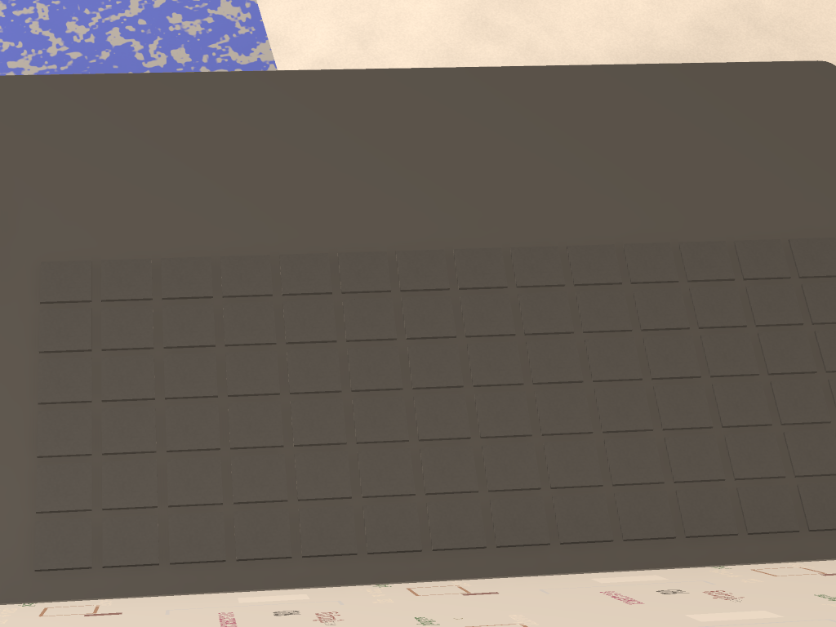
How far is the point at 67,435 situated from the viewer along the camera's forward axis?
1.818 ft

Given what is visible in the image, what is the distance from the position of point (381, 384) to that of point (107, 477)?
89mm

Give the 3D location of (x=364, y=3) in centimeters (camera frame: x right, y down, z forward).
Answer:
(-2.0, -11.6, 69.3)

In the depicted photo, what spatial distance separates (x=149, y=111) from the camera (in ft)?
2.08

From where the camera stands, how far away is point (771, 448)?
572mm

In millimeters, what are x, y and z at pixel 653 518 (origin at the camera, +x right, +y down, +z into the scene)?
(70, 61, 554)

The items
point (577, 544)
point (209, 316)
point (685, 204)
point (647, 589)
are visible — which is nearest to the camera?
point (647, 589)

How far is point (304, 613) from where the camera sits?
1.497ft

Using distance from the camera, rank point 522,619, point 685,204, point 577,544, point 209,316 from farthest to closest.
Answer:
1. point 685,204
2. point 209,316
3. point 577,544
4. point 522,619

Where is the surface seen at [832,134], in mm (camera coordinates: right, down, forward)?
(146, -63, 655)

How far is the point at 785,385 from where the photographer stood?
0.59 meters

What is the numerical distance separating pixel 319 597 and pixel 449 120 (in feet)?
0.69

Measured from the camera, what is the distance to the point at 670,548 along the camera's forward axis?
549mm

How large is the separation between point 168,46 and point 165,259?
0.11 metres

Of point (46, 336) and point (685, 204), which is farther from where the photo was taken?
point (685, 204)

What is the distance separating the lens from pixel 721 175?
2.097ft

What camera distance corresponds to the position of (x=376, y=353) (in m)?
0.58

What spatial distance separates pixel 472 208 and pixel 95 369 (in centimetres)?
13.8

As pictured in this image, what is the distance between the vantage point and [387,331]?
1.925 ft

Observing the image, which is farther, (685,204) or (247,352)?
(685,204)

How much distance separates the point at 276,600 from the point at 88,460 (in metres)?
0.09

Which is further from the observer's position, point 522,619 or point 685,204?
point 685,204

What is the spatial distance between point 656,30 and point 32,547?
31.2cm
